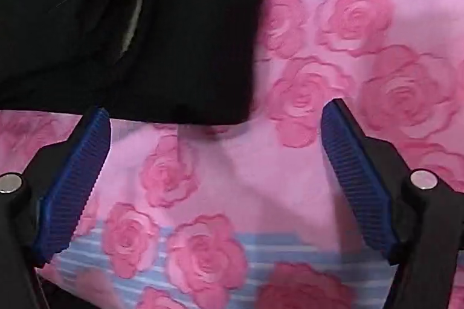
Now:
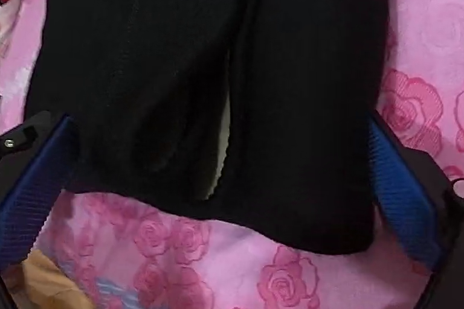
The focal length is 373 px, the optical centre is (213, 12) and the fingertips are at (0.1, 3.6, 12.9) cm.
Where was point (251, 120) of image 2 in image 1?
[157, 12]
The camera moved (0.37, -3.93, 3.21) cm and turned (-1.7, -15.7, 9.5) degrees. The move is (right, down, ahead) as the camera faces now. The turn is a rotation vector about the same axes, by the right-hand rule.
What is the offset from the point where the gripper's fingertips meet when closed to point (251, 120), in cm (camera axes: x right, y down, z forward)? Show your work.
Match in image 1: (157, 12)
Lens distortion: small
Corrected for the turn = (157, 12) rotated by (1.7, 15.7, -9.5) degrees = (259, 2)
Disparity in y = 2 − 120 = -118 px
Pixels from centre = 2 − 12 = -10 px
Depth = (focal length × move down − pixels from centre × move ahead) ÷ disparity = (373 × (-3.93) − (-10) × 3.21) ÷ (-118) = (-1465.89 − (-32.1)) ÷ (-118) = -1433.79 ÷ (-118) = 12.2 cm
Right of the camera = (x − centre x) × depth ÷ focal length = (251 − 213) × 12.2 ÷ 373 = 1.2 cm
Down from the camera = (y − centre y) × depth ÷ focal length = (120 − 12) × 12.2 ÷ 373 = 3.5 cm
From the fingertips = (right, down, depth) − fingertips = (1.2, 3.5, 12.2) − (0.1, 3.6, 12.9) = (1.1, -0.1, -0.7) cm
Between the fingers? yes
